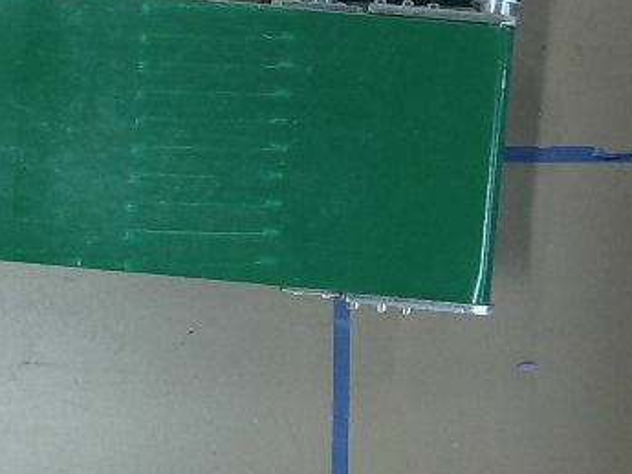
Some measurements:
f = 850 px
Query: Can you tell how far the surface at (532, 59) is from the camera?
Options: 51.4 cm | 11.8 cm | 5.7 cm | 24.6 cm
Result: 51.4 cm
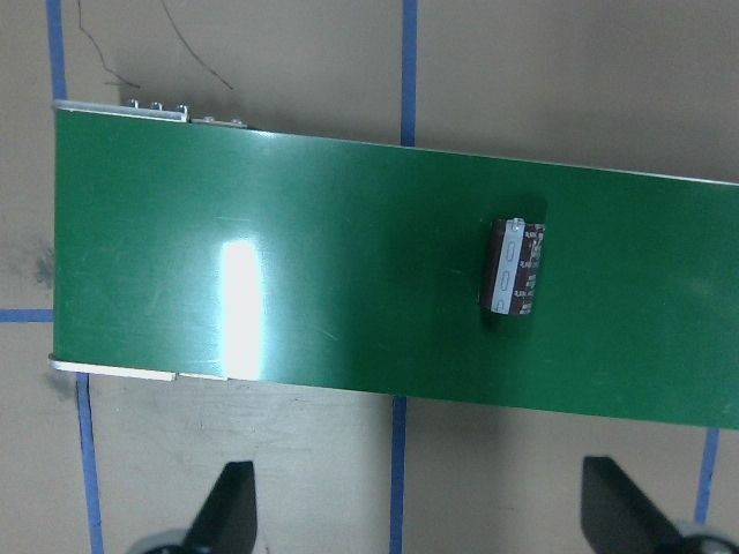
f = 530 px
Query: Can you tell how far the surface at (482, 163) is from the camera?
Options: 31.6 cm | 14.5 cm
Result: 31.6 cm
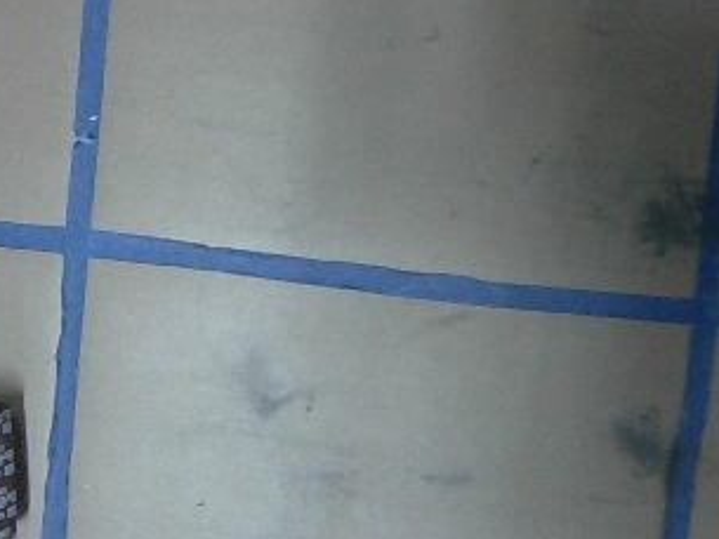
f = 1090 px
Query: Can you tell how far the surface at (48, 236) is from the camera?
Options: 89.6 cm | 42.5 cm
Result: 42.5 cm
